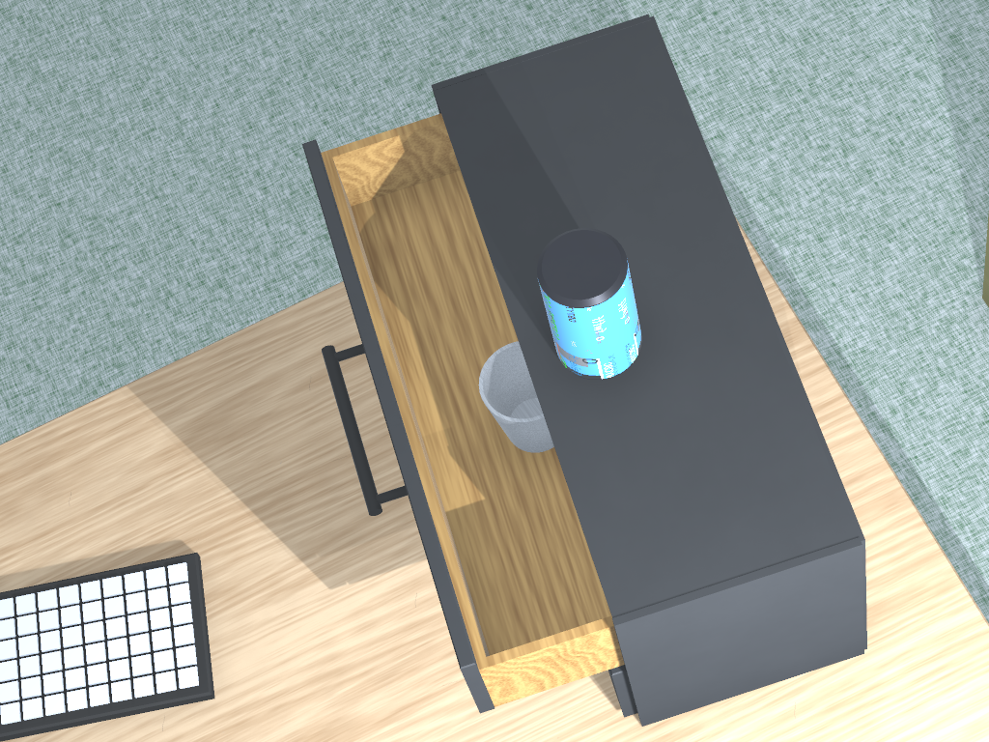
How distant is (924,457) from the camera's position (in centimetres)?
270.1

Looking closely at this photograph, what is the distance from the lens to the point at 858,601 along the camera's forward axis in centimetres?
181.1

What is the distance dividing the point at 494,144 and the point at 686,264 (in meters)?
0.20

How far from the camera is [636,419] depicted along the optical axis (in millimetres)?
1791

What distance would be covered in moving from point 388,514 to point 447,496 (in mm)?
142

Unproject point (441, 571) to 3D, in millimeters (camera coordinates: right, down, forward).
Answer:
(-39, 148, 1766)

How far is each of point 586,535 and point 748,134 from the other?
1.27 m

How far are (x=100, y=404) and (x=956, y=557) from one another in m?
1.02

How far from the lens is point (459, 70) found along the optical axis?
303.9 cm

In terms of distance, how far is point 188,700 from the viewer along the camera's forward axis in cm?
197.0

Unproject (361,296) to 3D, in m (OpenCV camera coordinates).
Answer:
(-0.105, -0.059, 1.885)

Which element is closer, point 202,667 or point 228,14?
point 202,667

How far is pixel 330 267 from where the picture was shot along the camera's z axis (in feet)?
9.62

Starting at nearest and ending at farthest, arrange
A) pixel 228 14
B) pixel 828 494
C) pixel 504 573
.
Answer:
pixel 828 494
pixel 504 573
pixel 228 14

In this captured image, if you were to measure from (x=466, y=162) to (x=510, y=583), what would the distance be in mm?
340

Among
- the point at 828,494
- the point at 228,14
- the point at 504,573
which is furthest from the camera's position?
the point at 228,14

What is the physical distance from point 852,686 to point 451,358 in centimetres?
41.7

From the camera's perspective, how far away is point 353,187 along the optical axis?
2.02 meters

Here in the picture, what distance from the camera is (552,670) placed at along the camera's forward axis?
1.79 meters

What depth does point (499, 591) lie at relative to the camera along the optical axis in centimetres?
185.7

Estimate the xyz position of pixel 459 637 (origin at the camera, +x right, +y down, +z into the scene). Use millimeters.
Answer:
(-26, 194, 1740)
